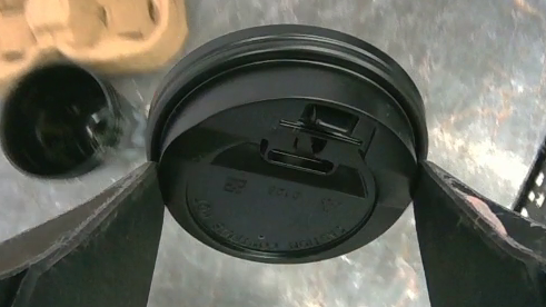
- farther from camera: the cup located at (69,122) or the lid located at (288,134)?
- The cup
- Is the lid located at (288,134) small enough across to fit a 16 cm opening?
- Yes
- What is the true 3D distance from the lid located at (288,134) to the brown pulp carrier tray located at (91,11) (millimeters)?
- Around 355 mm
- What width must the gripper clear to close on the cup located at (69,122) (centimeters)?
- Around 9.4 cm
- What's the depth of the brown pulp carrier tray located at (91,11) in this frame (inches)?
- Around 16.6 in
